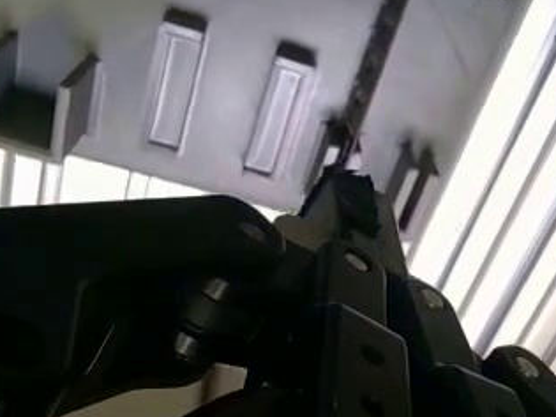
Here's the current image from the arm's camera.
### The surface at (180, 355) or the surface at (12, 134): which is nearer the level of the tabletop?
The surface at (12, 134).

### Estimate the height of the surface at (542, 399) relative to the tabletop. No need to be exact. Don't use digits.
Twenty-two centimetres.

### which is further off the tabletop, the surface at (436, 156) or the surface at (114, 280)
The surface at (114, 280).

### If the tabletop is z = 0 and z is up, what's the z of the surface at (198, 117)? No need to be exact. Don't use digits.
Zero centimetres.

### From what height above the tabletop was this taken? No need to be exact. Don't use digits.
Twenty-nine centimetres.

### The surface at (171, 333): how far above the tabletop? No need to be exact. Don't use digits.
Twenty-one centimetres.

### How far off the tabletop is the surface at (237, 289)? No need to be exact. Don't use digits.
Twenty-one centimetres.

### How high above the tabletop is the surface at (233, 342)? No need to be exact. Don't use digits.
Twenty-one centimetres.

